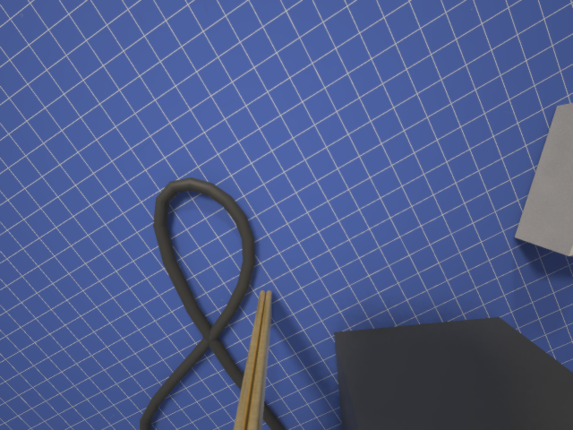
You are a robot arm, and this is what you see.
The z-distance from the camera to the spot at <29, 378> is 161 millimetres.
The z-distance from the camera to the spot at <138, 68> is 120 millimetres.
The z-distance from the camera to the spot at <139, 221> is 137 millimetres.
The z-distance from the camera to the spot at <45, 297> is 148 millimetres.
